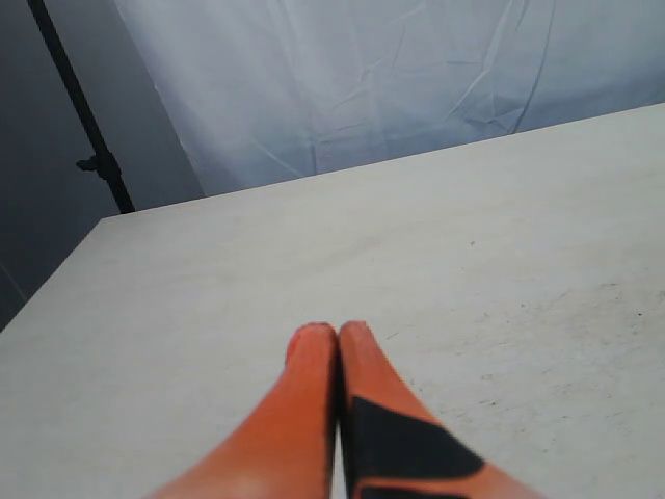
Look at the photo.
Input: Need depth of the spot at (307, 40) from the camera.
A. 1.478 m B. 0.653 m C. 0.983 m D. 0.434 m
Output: B
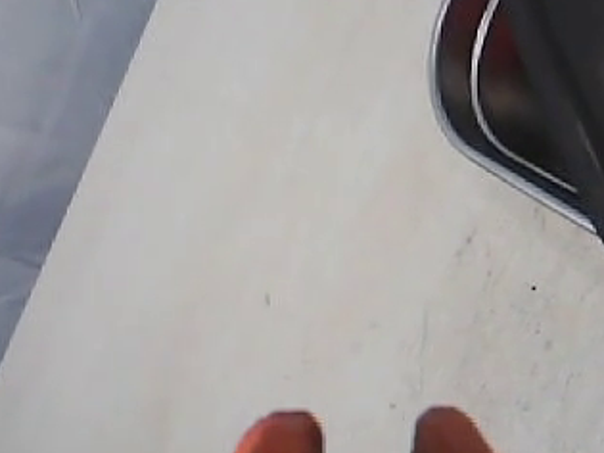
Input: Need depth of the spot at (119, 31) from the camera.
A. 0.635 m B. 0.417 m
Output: A
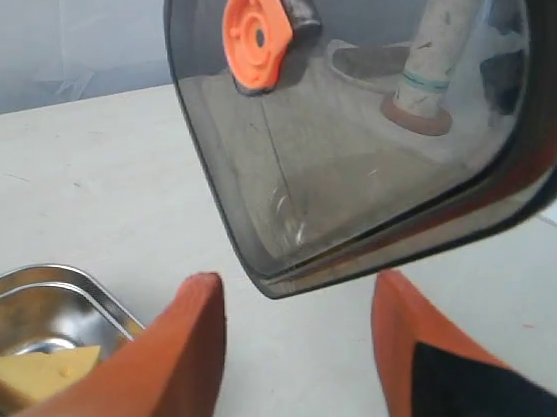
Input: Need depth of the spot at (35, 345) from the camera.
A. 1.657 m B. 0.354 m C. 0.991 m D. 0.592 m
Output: B
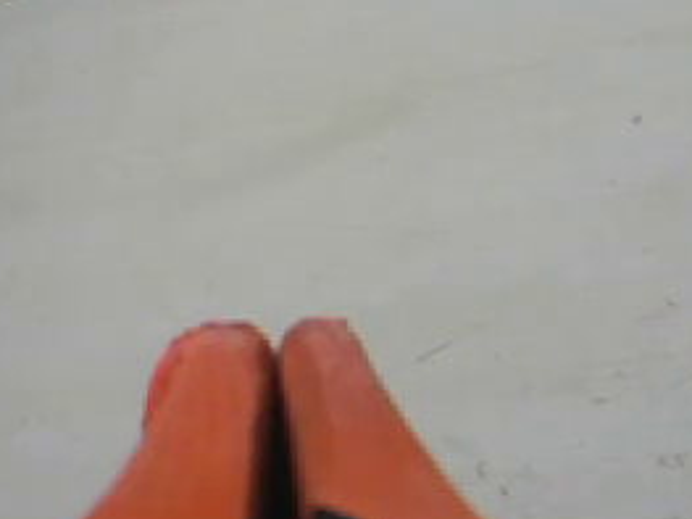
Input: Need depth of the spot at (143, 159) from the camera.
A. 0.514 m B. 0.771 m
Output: A
